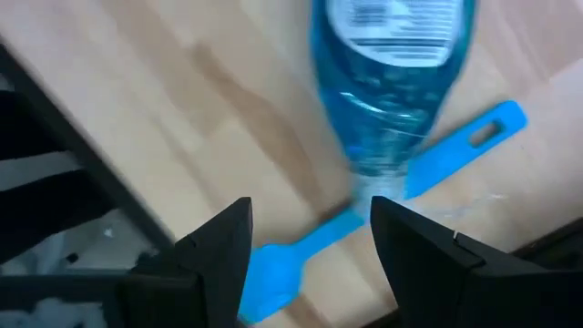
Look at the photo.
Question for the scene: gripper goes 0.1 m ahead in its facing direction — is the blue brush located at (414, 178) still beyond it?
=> No.
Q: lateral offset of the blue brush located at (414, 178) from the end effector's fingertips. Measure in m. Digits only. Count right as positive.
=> +0.064
